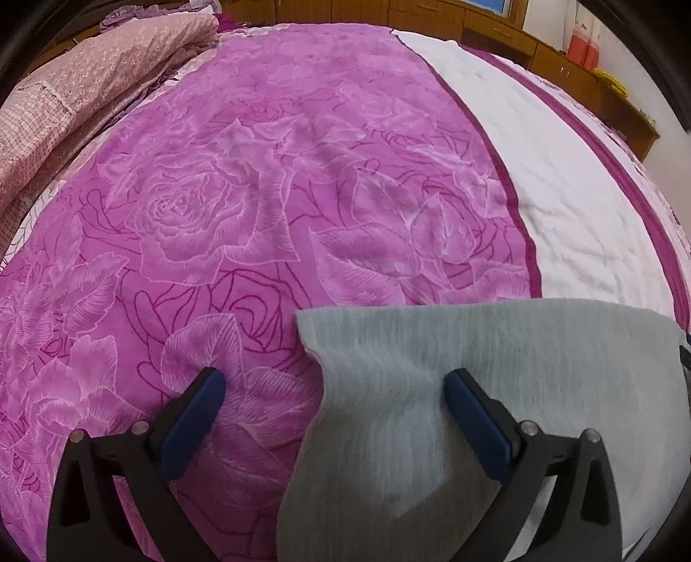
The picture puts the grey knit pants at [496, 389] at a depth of 8.5 cm.
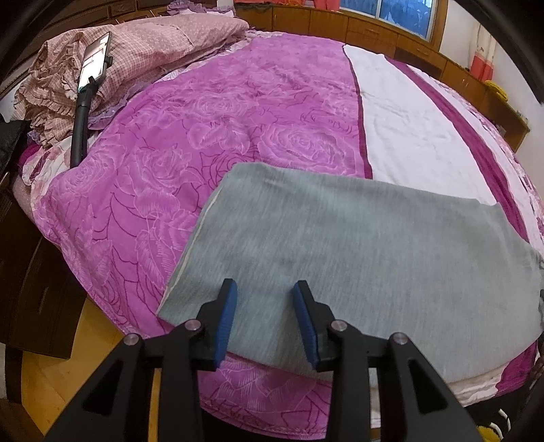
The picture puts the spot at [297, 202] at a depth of 15.1 cm.
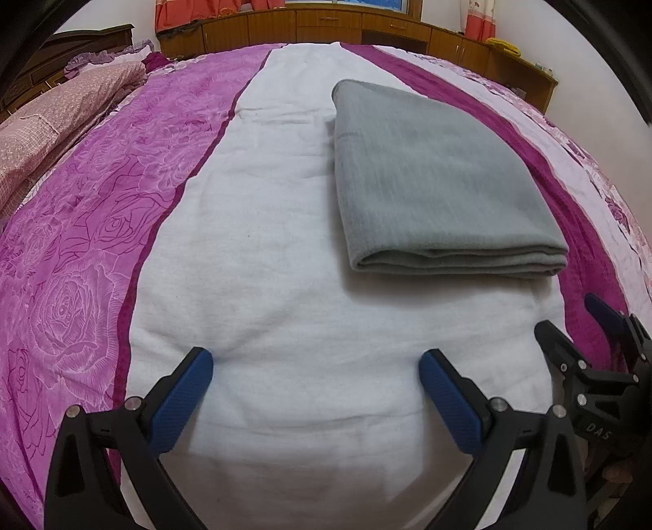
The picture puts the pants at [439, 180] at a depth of 11.9 cm.
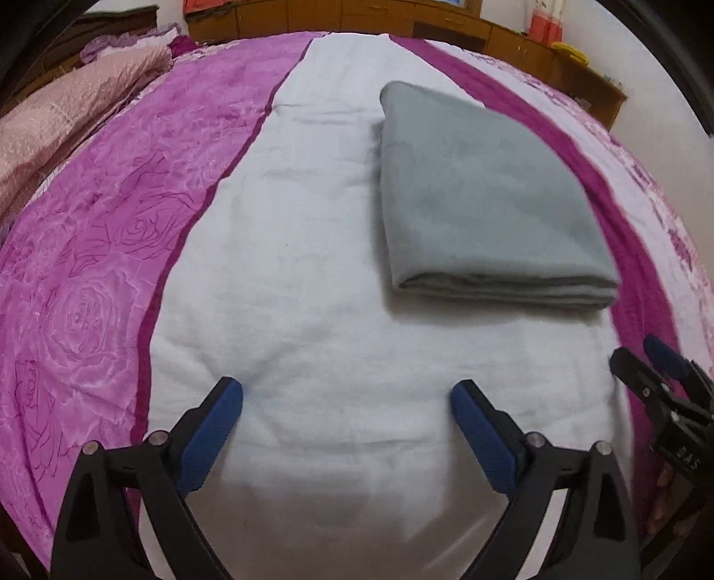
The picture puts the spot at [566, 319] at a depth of 12.1 cm.
